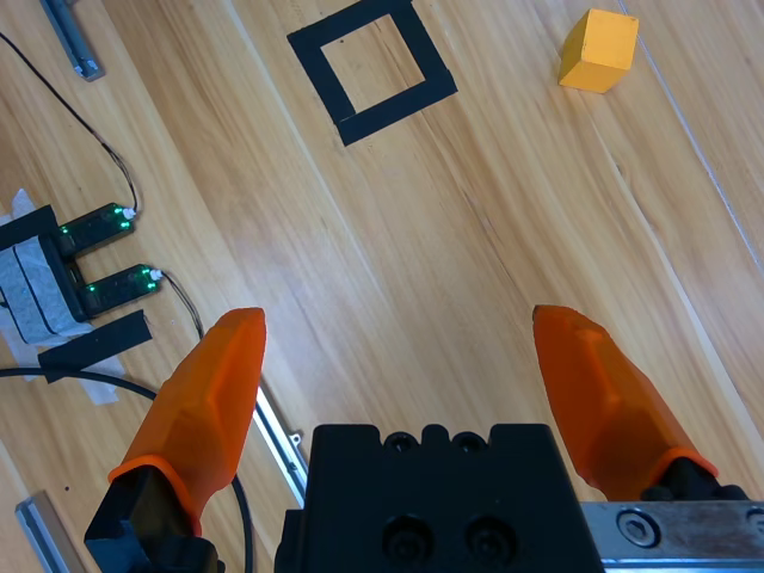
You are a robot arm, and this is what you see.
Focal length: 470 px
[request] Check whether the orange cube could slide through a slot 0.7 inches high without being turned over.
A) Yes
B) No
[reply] B) No
